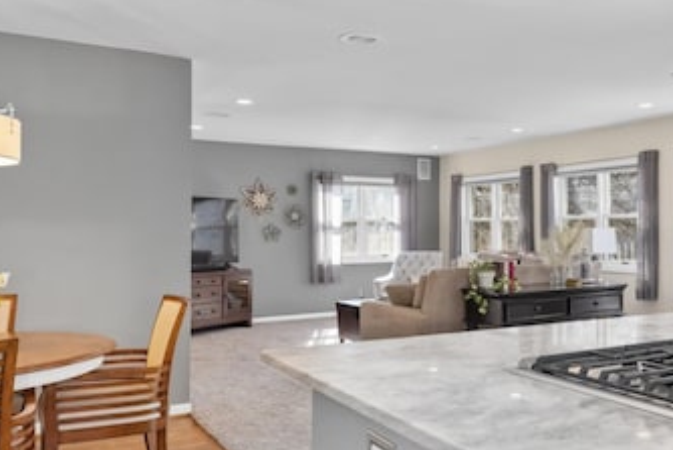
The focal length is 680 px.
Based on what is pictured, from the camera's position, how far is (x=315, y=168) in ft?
32.4

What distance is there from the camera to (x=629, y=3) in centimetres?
333

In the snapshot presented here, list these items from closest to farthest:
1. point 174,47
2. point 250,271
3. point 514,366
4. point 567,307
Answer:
point 514,366 < point 174,47 < point 567,307 < point 250,271

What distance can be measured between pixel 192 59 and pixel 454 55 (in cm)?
179

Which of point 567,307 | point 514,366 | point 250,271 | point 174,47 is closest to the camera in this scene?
point 514,366

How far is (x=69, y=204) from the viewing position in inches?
178

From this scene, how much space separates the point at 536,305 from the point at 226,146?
5303 millimetres

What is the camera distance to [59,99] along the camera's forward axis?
4.50m

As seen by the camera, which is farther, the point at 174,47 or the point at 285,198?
the point at 285,198

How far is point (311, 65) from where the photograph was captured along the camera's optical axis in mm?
4953

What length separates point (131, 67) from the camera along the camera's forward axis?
185 inches

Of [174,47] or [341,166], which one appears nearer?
[174,47]

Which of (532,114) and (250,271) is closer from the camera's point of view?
(532,114)

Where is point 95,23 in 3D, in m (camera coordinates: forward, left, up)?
(4.06, 1.32, 1.12)

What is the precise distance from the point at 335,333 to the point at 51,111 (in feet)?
15.0

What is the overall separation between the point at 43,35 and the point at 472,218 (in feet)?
22.6

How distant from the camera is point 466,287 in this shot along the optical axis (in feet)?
18.1

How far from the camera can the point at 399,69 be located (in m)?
5.00

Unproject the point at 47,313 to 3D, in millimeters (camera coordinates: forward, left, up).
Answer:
(4444, 1737, -549)

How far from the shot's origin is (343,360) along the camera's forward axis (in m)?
1.78

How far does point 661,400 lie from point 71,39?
4178 millimetres

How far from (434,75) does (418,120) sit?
80.4 inches

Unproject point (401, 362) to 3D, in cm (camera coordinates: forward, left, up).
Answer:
(175, -17, -36)
